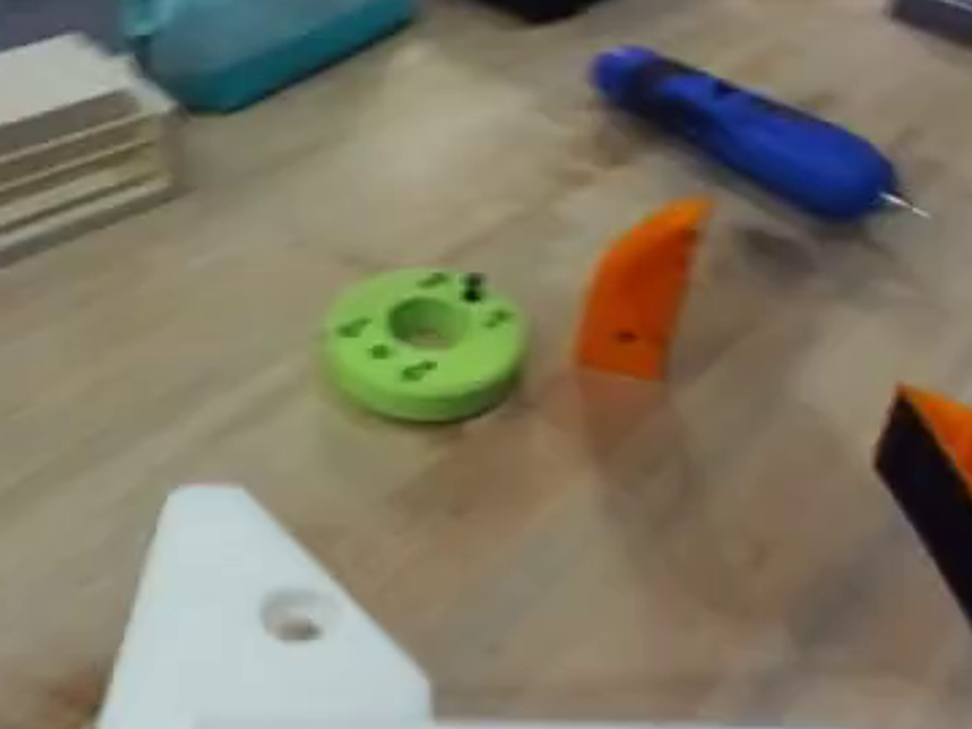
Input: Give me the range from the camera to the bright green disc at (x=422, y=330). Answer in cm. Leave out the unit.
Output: 45.7
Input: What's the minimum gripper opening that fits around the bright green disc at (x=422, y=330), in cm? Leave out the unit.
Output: 8.7
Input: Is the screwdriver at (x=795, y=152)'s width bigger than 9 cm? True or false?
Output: false
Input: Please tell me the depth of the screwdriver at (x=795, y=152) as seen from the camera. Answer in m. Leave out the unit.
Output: 0.544
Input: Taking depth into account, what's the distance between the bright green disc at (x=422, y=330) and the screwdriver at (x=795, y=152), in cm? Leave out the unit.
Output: 24.6
